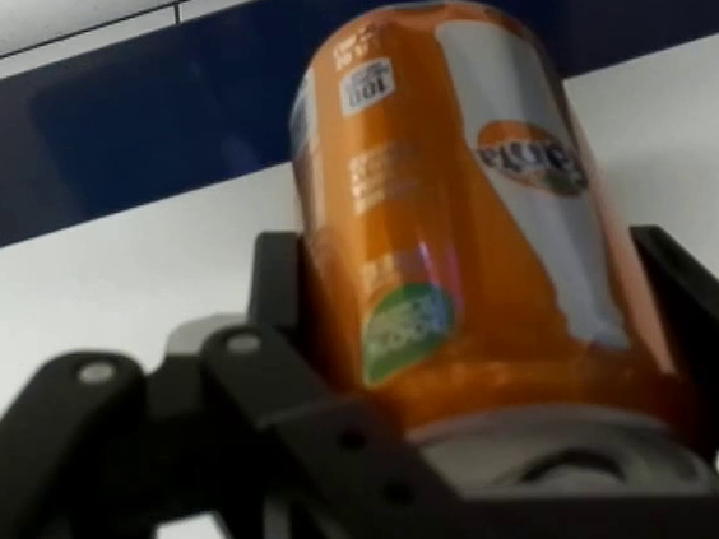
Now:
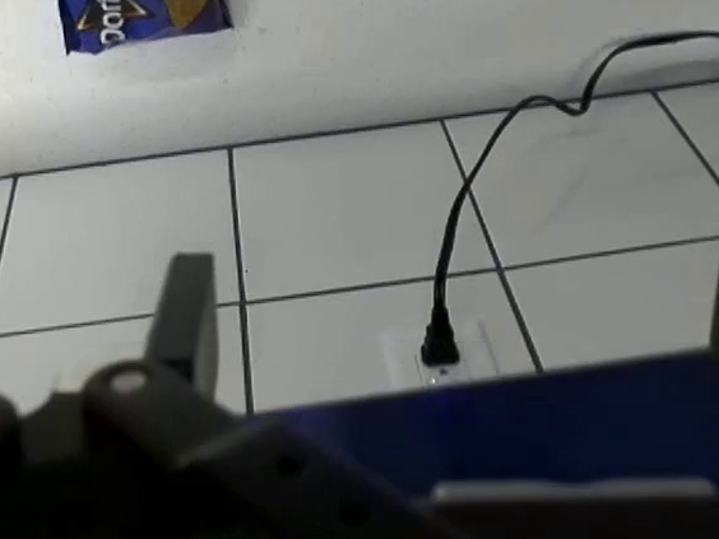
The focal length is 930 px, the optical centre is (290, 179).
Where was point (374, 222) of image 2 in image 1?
hidden
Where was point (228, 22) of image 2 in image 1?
out of view
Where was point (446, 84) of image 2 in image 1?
out of view
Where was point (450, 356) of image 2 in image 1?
hidden
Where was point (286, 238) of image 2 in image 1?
hidden
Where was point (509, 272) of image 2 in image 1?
hidden
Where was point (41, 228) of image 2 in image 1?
hidden
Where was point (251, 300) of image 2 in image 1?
hidden
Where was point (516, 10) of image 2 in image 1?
out of view
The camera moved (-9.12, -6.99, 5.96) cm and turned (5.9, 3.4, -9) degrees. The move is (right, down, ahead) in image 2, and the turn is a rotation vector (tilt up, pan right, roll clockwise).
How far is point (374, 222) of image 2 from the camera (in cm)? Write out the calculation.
In image 1: hidden, so can't triangulate
Estimated depth ≈ 78.3 cm
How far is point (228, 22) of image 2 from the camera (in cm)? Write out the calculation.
In image 1: out of view, so can't triangulate
Estimated depth ≈ 78.2 cm
